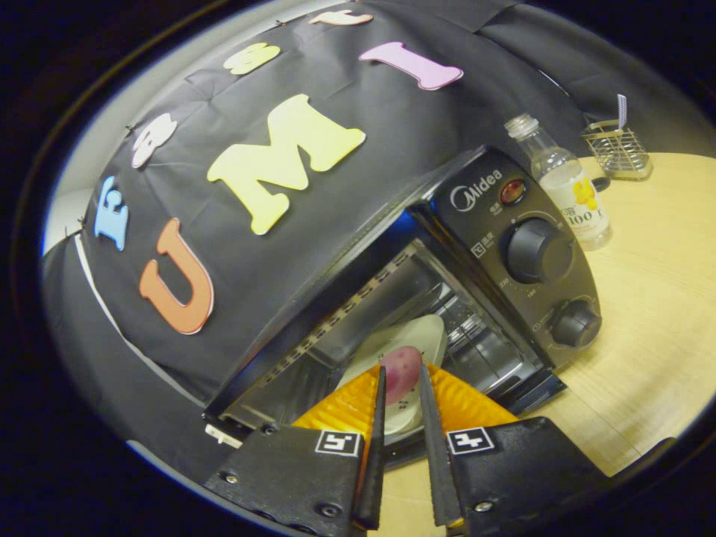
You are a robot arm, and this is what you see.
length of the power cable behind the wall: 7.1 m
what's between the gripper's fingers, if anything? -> there's a pinkish-purple, rounded object between the fingertips.
Depth estimate for the oven at (484, 224), please. (in millimeters) Format: JSON -> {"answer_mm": 90}
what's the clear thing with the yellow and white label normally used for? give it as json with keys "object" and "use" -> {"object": "bottle", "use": "holding drinks or other liquids"}
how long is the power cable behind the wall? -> 7.1 m
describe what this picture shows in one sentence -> a fisheye view of a two-fingered gripper reaching toward a small black appliance on a wooden table, with a clear bottle nearby and colorful letters on a black cloth behind it.
